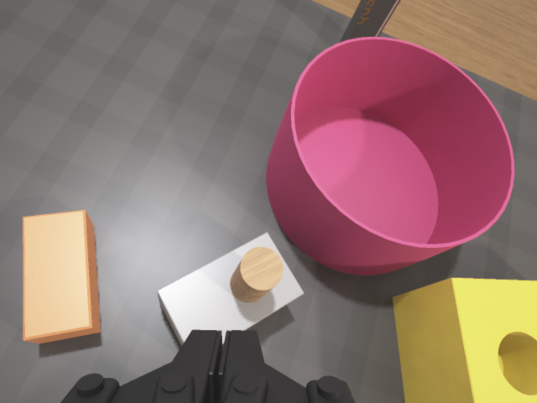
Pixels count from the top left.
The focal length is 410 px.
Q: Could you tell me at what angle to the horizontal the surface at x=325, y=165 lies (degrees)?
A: 0
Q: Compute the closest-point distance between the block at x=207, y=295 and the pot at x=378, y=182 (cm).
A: 2.0
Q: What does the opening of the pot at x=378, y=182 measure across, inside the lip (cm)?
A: 12.0
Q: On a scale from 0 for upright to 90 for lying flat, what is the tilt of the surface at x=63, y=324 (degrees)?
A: 90
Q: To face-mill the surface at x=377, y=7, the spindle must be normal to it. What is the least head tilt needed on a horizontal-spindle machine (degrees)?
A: 0
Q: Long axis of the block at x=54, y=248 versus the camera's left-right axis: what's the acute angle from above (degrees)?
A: 78
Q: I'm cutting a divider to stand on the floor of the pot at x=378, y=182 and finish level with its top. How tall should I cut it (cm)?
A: 6.4
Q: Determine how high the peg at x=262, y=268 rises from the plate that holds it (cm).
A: 3.4
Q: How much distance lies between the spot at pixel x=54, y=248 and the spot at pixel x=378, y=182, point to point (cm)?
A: 19.4
